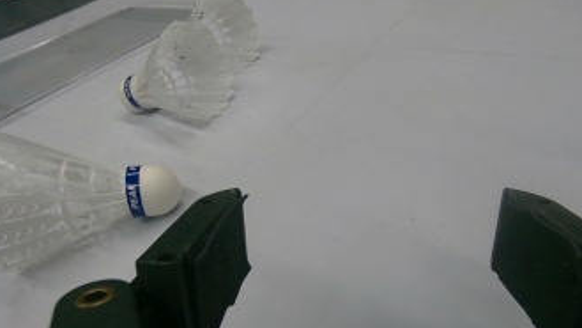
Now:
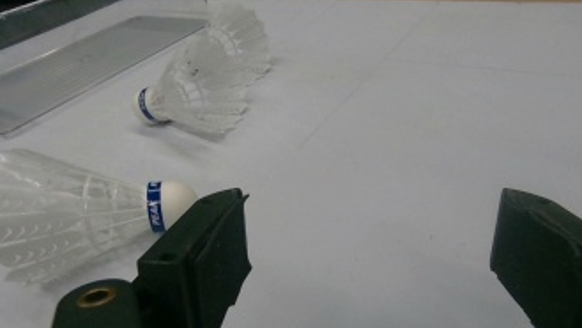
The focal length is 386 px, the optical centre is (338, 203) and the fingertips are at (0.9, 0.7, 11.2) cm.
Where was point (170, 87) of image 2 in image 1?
[154, 73]
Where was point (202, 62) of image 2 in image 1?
[188, 49]
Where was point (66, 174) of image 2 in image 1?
[42, 157]
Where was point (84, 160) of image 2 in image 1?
[67, 147]
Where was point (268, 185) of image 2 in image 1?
[255, 172]
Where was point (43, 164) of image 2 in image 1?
[18, 146]
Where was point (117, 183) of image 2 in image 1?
[95, 167]
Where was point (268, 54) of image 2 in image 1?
[256, 41]
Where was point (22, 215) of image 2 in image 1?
out of view
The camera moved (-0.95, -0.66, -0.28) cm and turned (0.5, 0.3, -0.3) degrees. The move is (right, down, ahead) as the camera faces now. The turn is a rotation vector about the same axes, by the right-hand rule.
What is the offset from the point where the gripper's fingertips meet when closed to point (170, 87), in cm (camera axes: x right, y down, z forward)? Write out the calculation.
Match in image 1: (154, 73)
Lens distortion: small
Without the rotation = (154, 73) rotated by (-0.5, -0.3, 0.3) degrees = (153, 75)
Shift in x = 153 - 170 = -17 px
Pixels from centre = 153 - 338 = -185 px
Depth = (focal length * move right - pixels from centre * move ahead) / shift = (386 * (-0.95) - (-185) * (-0.28)) / (-17) = (-366.7 - 51.8) / (-17) = -418.5 / (-17) = 24.6 cm
Right of the camera = (x - centre x) * depth / focal length = (170 - 338) * 24.6 / 386 = -10.7 cm
Down from the camera = (y - centre y) * depth / focal length = (87 - 203) * 24.6 / 386 = -7.4 cm
Offset = (right, down, depth) - fingertips = (-10.7, -7.4, 24.6) - (0.9, 0.7, 11.2) = (-11.6, -8.1, 13.4) cm
Between the fingers? no
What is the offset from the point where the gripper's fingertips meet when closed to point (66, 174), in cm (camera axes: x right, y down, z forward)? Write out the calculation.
Match in image 1: (42, 157)
Lens distortion: small
Without the rotation = (42, 157) rotated by (-0.5, -0.3, 0.3) degrees = (39, 159)
Shift in x = 39 - 66 = -27 px
Pixels from centre = 39 - 338 = -299 px
Depth = (focal length * move right - pixels from centre * move ahead) / shift = (386 * (-0.95) - (-299) * (-0.28)) / (-27) = (-366.7 - 83.72) / (-27) = -450.42 / (-27) = 16.7 cm
Right of the camera = (x - centre x) * depth / focal length = (66 - 338) * 16.7 / 386 = -11.8 cm
Down from the camera = (y - centre y) * depth / focal length = (174 - 203) * 16.7 / 386 = -1.3 cm
Offset = (right, down, depth) - fingertips = (-11.8, -1.3, 16.7) - (0.9, 0.7, 11.2) = (-12.7, -2.0, 5.5) cm
Between the fingers? no
